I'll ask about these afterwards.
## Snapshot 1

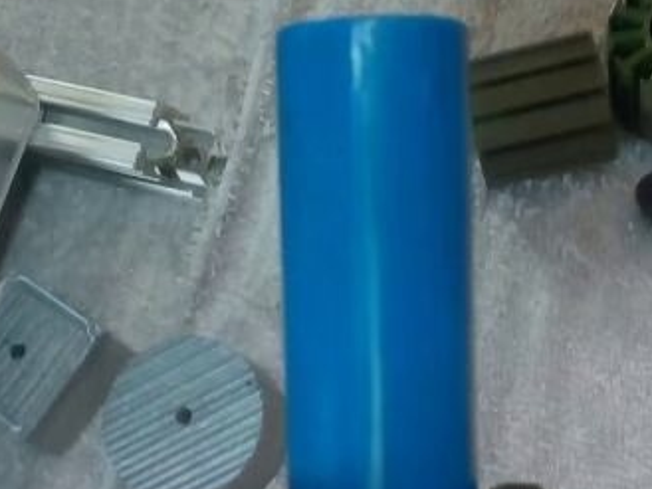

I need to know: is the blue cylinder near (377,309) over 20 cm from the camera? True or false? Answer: false
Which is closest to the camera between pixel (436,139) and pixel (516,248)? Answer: pixel (436,139)
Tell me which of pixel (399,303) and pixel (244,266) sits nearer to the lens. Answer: pixel (399,303)
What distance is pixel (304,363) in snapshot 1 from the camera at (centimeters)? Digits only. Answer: 9.4
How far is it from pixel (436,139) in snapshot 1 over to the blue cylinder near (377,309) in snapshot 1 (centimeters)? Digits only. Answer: 1.4
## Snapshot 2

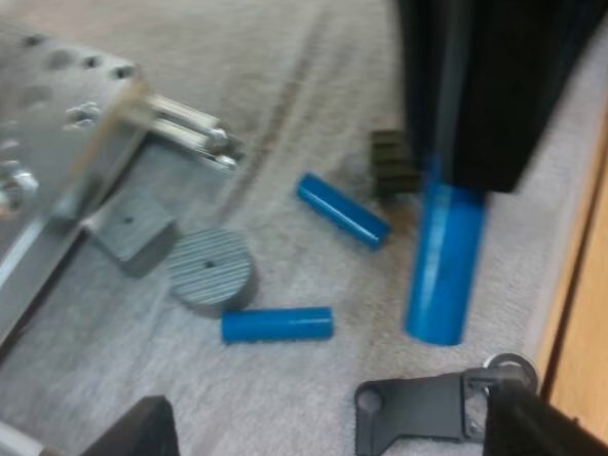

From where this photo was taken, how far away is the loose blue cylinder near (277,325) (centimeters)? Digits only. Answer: 35.7
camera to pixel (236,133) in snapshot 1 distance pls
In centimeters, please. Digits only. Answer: 40.5
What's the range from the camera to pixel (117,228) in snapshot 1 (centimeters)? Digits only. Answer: 40.8
